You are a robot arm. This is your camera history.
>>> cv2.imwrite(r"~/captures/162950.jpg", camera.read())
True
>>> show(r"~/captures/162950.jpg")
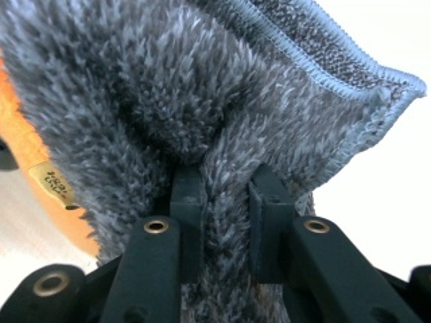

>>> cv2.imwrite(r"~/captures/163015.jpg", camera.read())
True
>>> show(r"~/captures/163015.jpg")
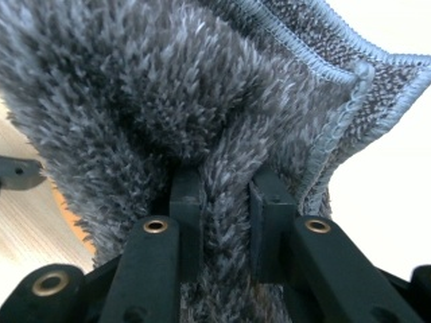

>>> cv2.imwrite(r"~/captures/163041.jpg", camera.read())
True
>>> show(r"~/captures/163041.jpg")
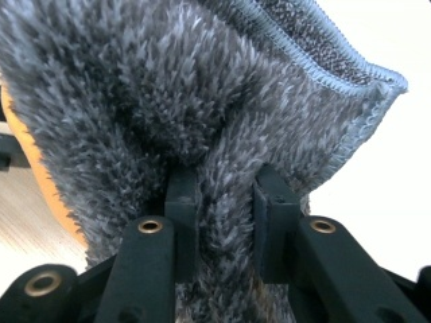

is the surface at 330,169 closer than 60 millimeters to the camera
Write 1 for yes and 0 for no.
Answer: 0
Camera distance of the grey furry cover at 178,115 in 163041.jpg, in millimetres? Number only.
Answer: 81
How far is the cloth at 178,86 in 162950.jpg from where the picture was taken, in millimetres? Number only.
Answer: 80
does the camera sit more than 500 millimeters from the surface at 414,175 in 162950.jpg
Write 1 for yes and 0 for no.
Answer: 0
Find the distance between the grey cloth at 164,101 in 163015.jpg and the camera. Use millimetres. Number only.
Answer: 79
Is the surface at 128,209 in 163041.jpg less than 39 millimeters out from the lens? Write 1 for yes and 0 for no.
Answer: 0
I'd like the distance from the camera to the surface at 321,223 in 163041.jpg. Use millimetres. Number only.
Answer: 73
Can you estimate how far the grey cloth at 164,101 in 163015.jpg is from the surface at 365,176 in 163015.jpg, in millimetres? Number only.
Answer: 165
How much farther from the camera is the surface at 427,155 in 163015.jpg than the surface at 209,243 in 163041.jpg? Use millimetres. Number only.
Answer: 121
